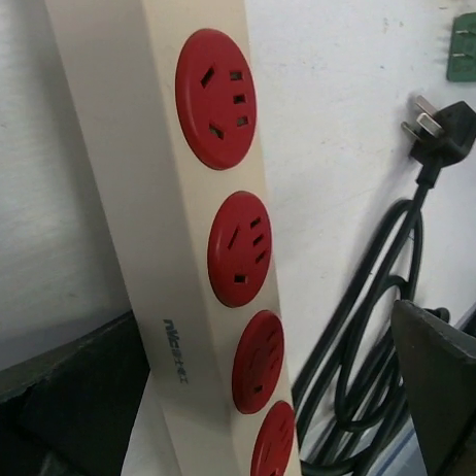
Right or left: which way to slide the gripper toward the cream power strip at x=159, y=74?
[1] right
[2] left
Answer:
2
